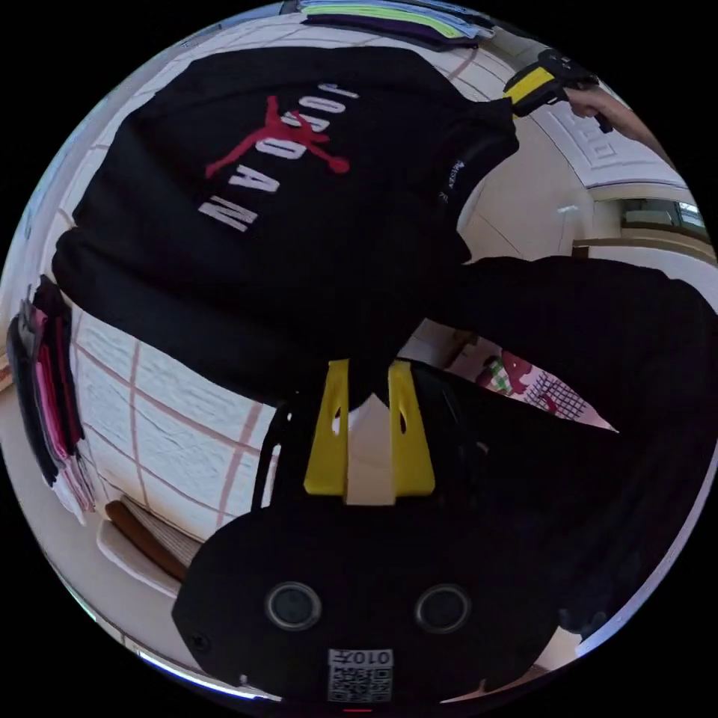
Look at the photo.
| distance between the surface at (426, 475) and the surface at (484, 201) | 109.8 cm |
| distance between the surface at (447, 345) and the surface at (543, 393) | 44.5 cm |
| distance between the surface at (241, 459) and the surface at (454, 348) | 85.3 cm |
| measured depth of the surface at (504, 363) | 50.8 cm |
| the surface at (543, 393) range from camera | 58.7 cm |
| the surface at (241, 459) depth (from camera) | 22.9 cm |
